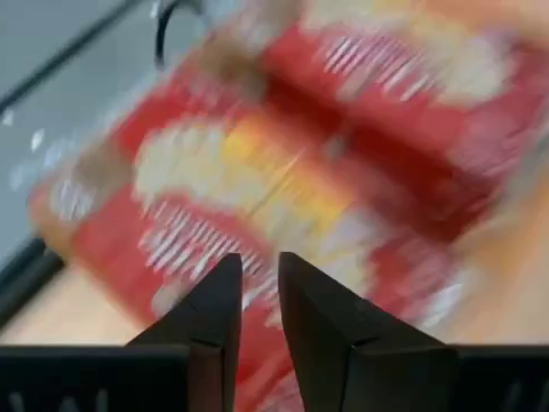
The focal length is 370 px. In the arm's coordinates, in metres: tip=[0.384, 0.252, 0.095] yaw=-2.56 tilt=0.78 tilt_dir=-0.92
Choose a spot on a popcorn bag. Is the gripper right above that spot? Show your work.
Popcorn bag: pixel (224, 181)
Going straight down, the gripper lands at: (263, 298)
Error right in the image ≈ -0.014 m
Error up in the image ≈ 0.049 m
Image right, in the arm's axes = (cos(yaw), sin(yaw)) = (cos(-2.56), sin(-2.56)) = (-0.836, -0.549)
Image up, in the arm's axes = (-sin(yaw), cos(yaw)) = (0.549, -0.836)
Move = error right × image right + error up × image up = -0.014 × (-0.836, -0.549) + 0.049 × (0.549, -0.836) = (0.039, -0.033) m
Target = tip + move = (0.384, 0.252) + (0.039, -0.033) = (0.423, 0.219) m
Distance to move = √(0.039² + (-0.033)²) = 0.051 m
Lined up (within 0.02 m)? 0.051 ≥ 0.02, so no
